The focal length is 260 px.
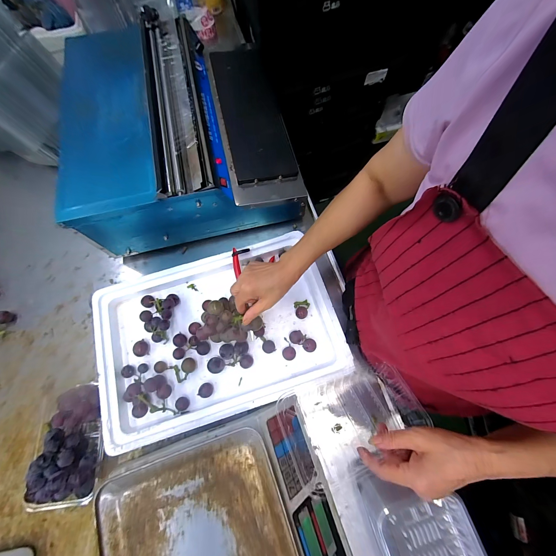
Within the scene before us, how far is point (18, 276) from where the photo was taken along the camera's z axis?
0.60m

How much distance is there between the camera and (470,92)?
0.19 metres

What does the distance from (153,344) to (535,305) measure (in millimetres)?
553

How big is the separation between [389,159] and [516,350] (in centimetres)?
26.2

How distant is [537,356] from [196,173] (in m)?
0.49

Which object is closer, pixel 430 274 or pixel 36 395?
pixel 430 274

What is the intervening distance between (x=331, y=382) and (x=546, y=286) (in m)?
0.38

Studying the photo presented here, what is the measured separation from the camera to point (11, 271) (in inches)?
23.65

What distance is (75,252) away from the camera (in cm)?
60.7

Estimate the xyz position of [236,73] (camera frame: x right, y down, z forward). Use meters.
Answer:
(-0.103, -0.505, 0.634)

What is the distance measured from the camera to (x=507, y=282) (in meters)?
0.19

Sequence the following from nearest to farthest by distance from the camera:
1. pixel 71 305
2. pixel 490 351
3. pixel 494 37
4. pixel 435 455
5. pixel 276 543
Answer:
1. pixel 494 37
2. pixel 490 351
3. pixel 435 455
4. pixel 276 543
5. pixel 71 305

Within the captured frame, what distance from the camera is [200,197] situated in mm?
456

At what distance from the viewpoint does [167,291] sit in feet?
1.81

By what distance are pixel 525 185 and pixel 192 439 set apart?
488mm

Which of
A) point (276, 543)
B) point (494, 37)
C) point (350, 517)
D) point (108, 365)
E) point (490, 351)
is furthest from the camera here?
point (108, 365)

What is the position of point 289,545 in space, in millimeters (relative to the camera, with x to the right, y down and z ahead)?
(15, 334, 321)

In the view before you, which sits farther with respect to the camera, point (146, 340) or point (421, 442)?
point (146, 340)

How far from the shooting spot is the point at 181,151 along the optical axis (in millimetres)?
476

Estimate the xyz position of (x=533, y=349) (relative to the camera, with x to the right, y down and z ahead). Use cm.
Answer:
(19.3, 5.4, 19.4)

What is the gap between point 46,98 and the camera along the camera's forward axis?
59.7 centimetres

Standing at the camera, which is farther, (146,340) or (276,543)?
(146,340)

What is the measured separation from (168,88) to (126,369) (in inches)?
22.43
